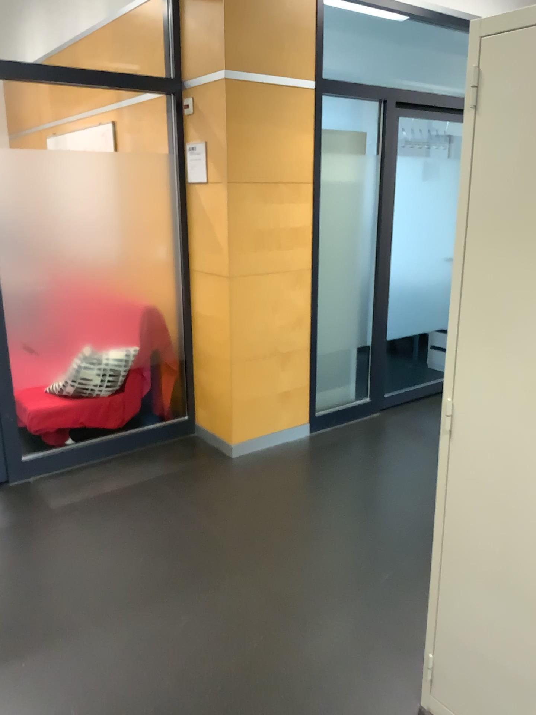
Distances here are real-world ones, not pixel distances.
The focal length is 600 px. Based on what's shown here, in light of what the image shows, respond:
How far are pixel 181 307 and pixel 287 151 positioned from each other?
3.70 feet

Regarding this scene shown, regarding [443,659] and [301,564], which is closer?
[443,659]

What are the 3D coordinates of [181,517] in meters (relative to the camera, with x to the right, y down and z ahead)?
(-0.41, 0.80, 2.89)

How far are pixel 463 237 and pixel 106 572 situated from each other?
1.93m

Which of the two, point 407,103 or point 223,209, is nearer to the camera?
point 223,209

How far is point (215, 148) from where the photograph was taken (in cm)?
325

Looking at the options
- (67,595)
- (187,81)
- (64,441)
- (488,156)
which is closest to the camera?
(488,156)

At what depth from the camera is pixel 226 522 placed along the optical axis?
9.32ft

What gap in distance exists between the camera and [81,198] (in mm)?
3213

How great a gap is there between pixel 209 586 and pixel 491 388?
1470mm

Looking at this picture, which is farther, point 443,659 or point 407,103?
point 407,103

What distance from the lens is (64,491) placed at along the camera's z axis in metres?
3.14

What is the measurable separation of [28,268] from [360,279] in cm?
208

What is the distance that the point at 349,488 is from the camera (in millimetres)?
3154

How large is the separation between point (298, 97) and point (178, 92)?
659 mm

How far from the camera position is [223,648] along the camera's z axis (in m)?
2.05

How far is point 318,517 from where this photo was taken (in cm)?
288

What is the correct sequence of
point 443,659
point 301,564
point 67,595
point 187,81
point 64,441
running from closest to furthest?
point 443,659 → point 67,595 → point 301,564 → point 187,81 → point 64,441

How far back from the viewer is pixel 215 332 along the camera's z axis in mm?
3529

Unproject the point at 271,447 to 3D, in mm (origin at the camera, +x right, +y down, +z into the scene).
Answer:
(24, 591, 3643)

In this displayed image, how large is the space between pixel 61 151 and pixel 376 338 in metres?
2.27

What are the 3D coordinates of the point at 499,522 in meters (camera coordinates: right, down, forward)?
(0.58, 0.43, 1.50)

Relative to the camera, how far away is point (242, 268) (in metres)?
3.36
